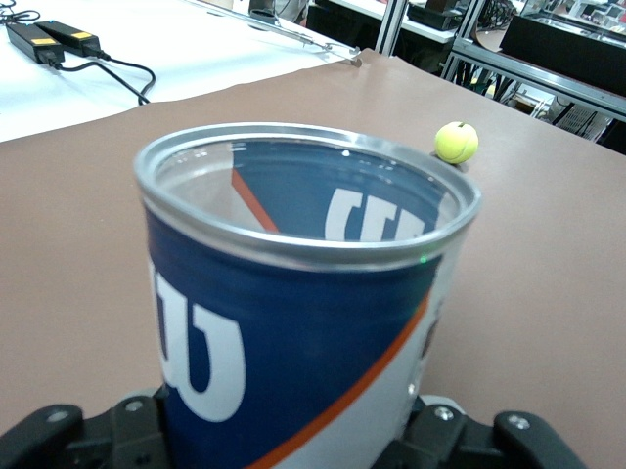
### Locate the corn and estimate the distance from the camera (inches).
No corn in view

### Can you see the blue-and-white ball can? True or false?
True

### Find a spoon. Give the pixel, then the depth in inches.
Spoon not found

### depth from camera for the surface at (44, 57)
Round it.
25 inches

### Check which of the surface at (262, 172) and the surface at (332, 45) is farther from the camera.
The surface at (332, 45)

